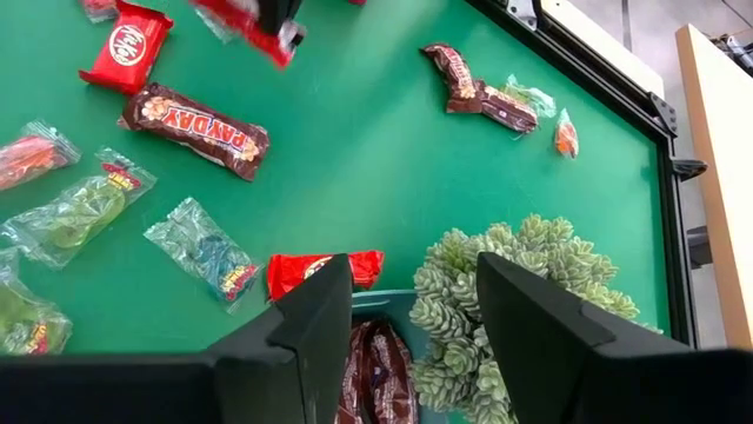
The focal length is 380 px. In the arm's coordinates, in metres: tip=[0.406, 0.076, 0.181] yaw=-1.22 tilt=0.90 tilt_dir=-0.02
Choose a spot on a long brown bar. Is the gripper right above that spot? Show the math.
Long brown bar: at (194, 127)
Spot straight below the gripper: (280, 344)
Offset right in the image ≈ -0.081 m
Offset up in the image ≈ 0.135 m
Image right, in the arm's axes = (cos(yaw), sin(yaw)) = (cos(-1.22), sin(-1.22)) = (0.344, -0.939)
Image up, in the arm's axes = (-sin(yaw), cos(yaw)) = (0.939, 0.344)
Move = offset right × image right + offset up × image up = -0.081 × (0.344, -0.939) + 0.135 × (0.939, 0.344) = (0.099, 0.122) m
Goal = tip + move = (0.406, 0.076) + (0.099, 0.122) = (0.505, 0.198) m
Length of the move = √(0.099² + 0.122²) = 0.157 m
Lined up (within 0.02 m)? 0.157 ≥ 0.02, so no
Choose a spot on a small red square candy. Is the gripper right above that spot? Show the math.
Small red square candy: at (126, 46)
Spot straight below the gripper: (280, 344)
Offset right in the image ≈ -0.137 m
Offset up in the image ≈ 0.192 m
Image right, in the arm's axes = (cos(yaw), sin(yaw)) = (cos(-1.22), sin(-1.22)) = (0.344, -0.939)
Image up, in the arm's axes = (-sin(yaw), cos(yaw)) = (0.939, 0.344)
Move = offset right × image right + offset up × image up = -0.137 × (0.344, -0.939) + 0.192 × (0.939, 0.344) = (0.133, 0.195) m
Goal = tip + move = (0.406, 0.076) + (0.133, 0.195) = (0.539, 0.271) m
Length of the move = √(0.133² + 0.195²) = 0.236 m
Lined up (within 0.02 m)? 0.236 ≥ 0.02, so no
